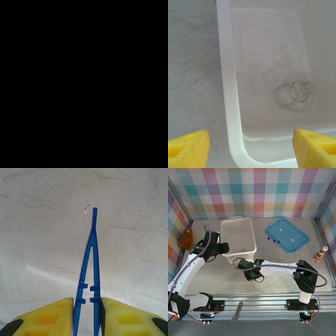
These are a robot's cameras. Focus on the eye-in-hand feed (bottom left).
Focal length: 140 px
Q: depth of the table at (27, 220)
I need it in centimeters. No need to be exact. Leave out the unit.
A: 15
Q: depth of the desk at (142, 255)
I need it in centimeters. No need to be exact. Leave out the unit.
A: 15
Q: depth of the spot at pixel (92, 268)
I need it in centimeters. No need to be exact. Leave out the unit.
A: 15
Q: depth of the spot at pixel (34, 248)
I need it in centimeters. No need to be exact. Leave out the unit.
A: 16
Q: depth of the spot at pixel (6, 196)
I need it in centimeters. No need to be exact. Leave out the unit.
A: 15
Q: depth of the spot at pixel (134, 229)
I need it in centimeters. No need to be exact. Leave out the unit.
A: 14
